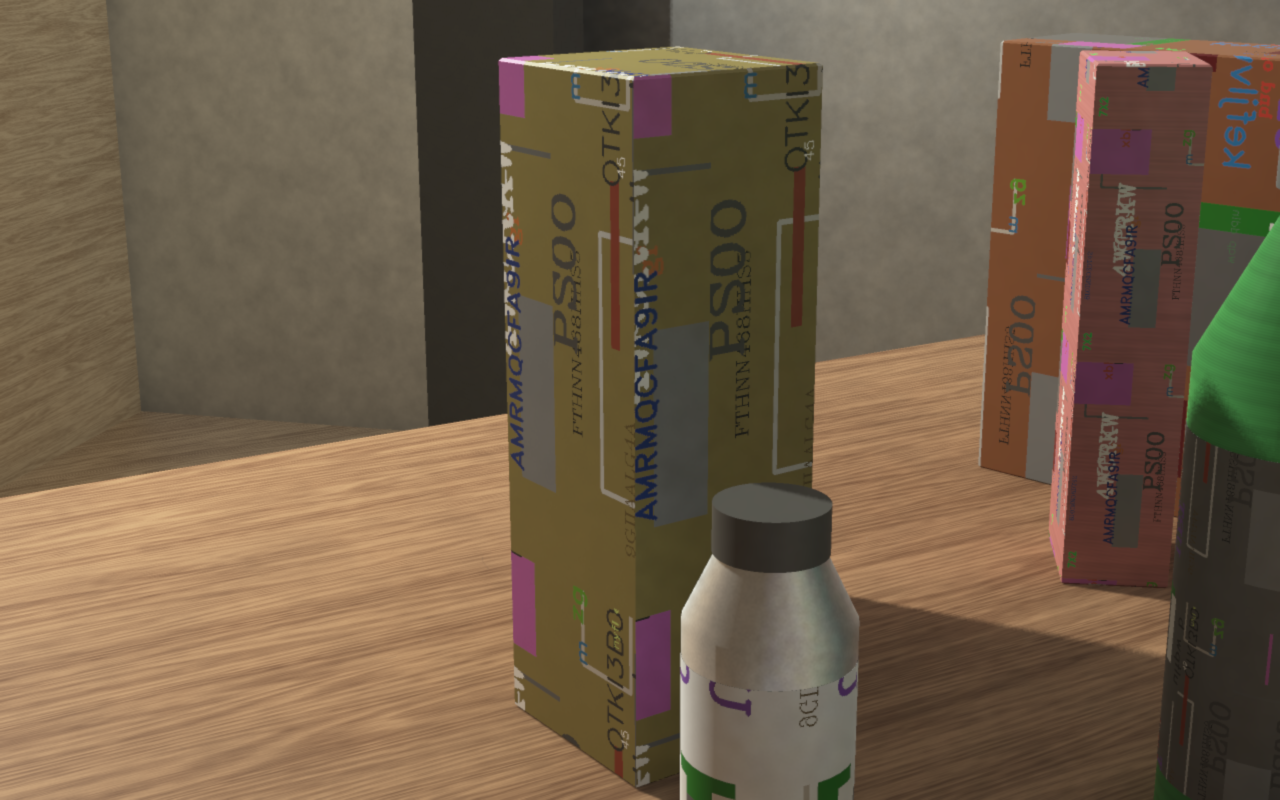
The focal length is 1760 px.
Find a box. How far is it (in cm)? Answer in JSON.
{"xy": [646, 358], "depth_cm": 47.0}
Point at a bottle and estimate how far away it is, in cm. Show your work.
Pixel: (769, 655)
Edge pixels: (681, 641), (858, 641)
Span in the image = 858 − 681 = 177 px
Actual span ≈ 4.4 cm
Depth = focal length × actual span / span in the image = 1760 × 4.4 / 177 = 43.8 cm
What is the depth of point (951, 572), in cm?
66.2
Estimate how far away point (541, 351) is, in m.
0.506
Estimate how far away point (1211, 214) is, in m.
0.681
